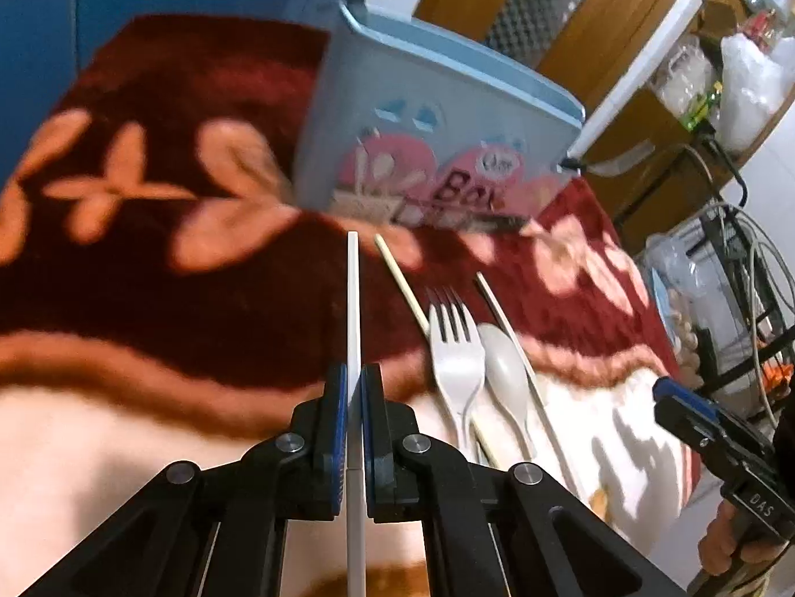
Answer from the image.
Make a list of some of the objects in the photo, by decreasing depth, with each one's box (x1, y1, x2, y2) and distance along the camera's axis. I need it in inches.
white plastic spoon: [477, 323, 536, 460], 6.8 in
white plastic fork: [429, 295, 485, 460], 6.5 in
light blue plastic box: [292, 5, 584, 210], 5.3 in

